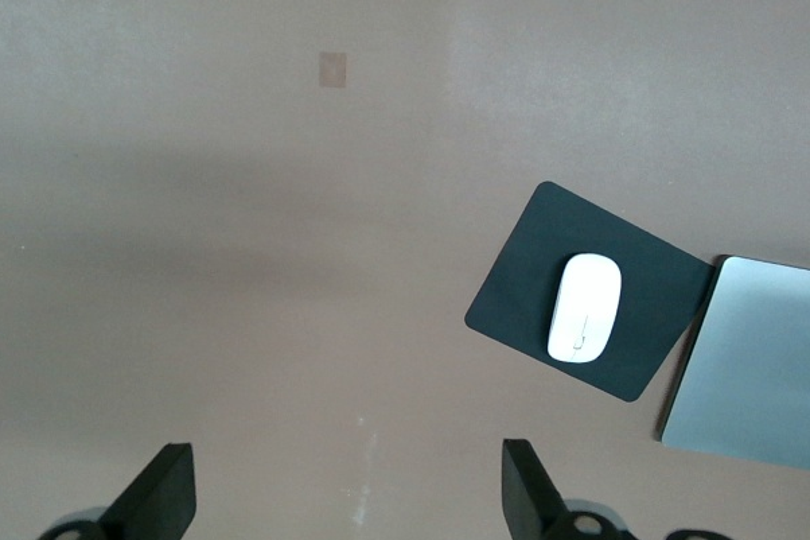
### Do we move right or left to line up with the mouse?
right

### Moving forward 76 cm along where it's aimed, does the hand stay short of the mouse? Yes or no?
No.

